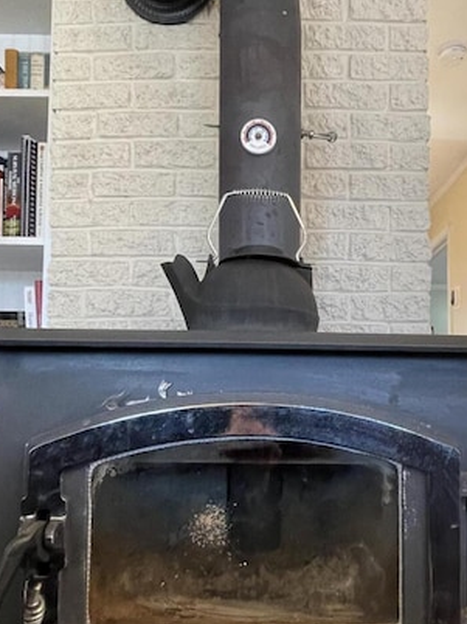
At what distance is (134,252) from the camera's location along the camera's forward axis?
1446mm

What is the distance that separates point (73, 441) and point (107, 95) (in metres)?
0.99

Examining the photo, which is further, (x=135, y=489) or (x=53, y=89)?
(x=53, y=89)

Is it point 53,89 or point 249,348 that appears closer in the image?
point 249,348

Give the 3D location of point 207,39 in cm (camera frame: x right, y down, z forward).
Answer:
(-6, -64, 151)

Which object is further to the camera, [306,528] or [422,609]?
[306,528]

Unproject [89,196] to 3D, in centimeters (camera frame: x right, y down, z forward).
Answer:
(-34, -26, 148)

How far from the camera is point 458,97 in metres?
3.33

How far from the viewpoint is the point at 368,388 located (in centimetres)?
83

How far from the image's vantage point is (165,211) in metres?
1.46

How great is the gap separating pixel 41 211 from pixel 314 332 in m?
1.17

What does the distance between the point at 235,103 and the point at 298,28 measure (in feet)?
0.66

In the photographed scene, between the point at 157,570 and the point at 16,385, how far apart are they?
1.13 feet

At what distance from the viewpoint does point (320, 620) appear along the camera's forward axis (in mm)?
807

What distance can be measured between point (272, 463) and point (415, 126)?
0.94 m

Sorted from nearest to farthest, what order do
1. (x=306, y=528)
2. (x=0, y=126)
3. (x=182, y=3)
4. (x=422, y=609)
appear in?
(x=422, y=609) → (x=306, y=528) → (x=182, y=3) → (x=0, y=126)

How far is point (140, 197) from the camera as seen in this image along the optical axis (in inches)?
57.8

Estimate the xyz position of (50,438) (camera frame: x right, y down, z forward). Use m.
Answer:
(-0.25, 0.18, 0.82)

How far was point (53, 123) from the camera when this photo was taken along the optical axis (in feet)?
4.96

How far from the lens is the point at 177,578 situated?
2.87 feet

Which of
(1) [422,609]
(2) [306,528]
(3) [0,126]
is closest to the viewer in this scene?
(1) [422,609]

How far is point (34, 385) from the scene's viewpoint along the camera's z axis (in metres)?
0.85

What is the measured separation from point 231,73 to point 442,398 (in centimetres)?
69
